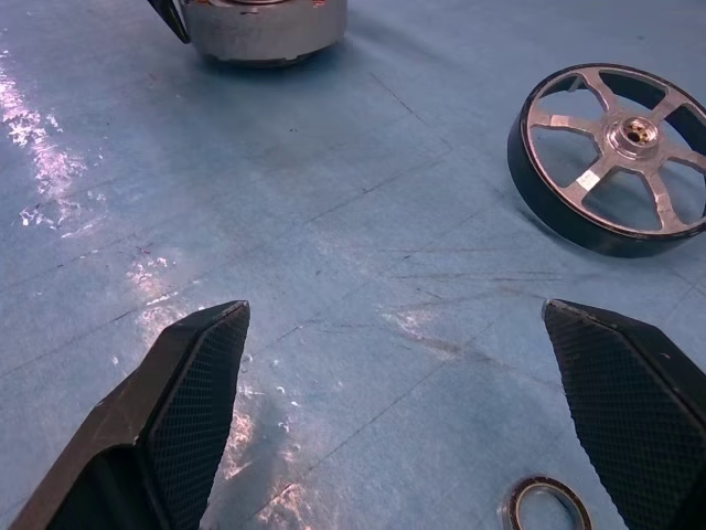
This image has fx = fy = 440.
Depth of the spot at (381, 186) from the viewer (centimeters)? approx. 18.7 centimeters
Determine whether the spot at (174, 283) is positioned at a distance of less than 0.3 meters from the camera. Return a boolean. true
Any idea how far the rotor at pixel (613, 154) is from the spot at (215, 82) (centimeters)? approx. 19.8 centimeters
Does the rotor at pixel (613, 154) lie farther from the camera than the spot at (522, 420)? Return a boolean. true
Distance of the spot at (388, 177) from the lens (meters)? approx. 0.191 meters
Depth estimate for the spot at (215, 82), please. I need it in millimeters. approx. 238 millimeters
